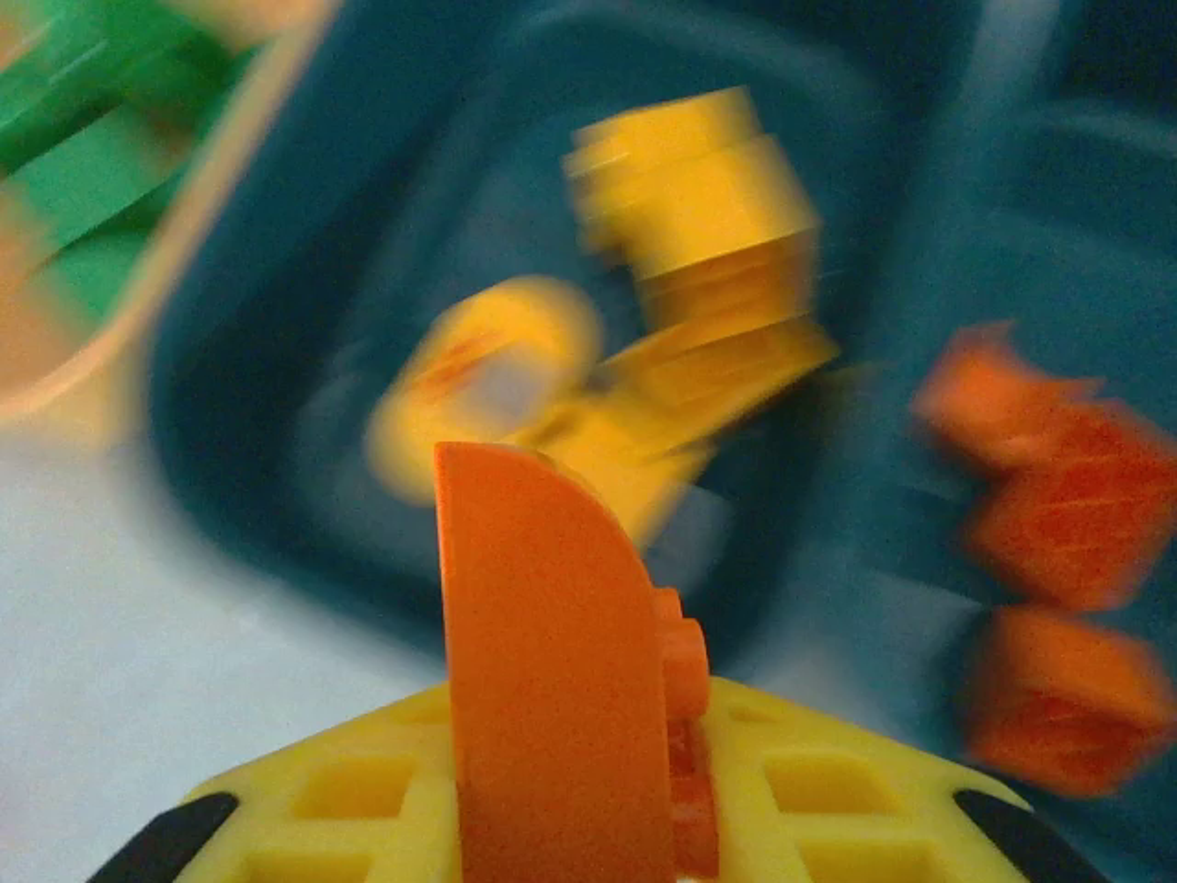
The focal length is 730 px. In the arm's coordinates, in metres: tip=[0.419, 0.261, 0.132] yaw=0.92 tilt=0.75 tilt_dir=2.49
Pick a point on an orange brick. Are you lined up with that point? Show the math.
Orange brick: pixel (543, 626)
Going straight down, the gripper lands at: (591, 716)
Gap right in the picture ≈ -0.004 m
Gap up in the picture ≈ 0.011 m
Picture right, in the arm's axes = (cos(yaw), sin(yaw)) = (cos(0.92), sin(0.92)) = (0.606, 0.796)
Picture up, in the arm's axes = (-sin(yaw), cos(yaw)) = (-0.796, 0.606)
Move = gap right × picture right + gap up × picture up = -0.004 × (0.606, 0.796) + 0.011 × (-0.796, 0.606) = (-0.011, 0.003) m
Target = tip + move = (0.419, 0.261) + (-0.011, 0.003) = (0.408, 0.264) m
Length of the move = √((-0.011)² + 0.003²) = 0.011 m
Lined up (within 0.02 m)? 0.011 < 0.02, so yes
